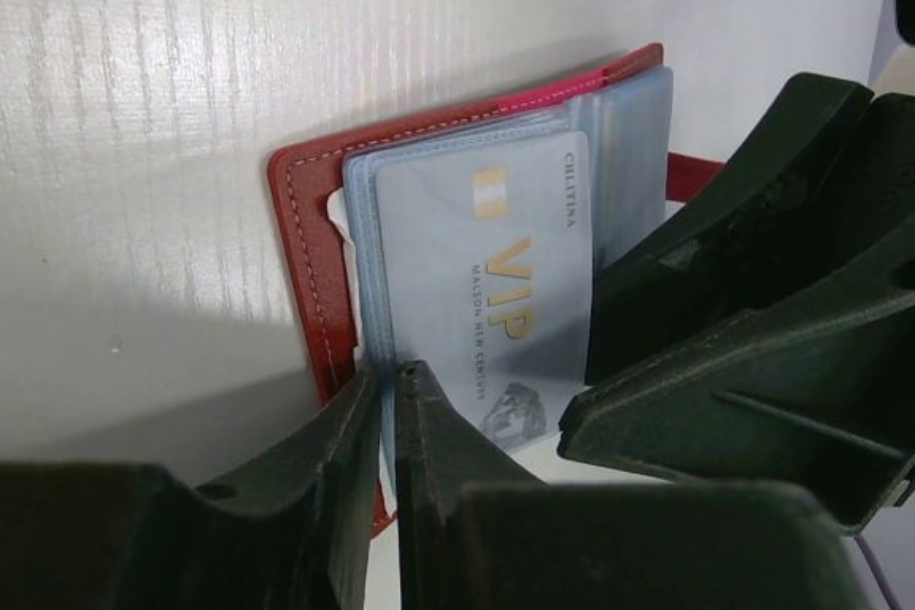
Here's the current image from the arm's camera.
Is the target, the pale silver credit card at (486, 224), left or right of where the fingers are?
right
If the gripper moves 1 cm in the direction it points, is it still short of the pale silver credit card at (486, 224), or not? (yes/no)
Yes.
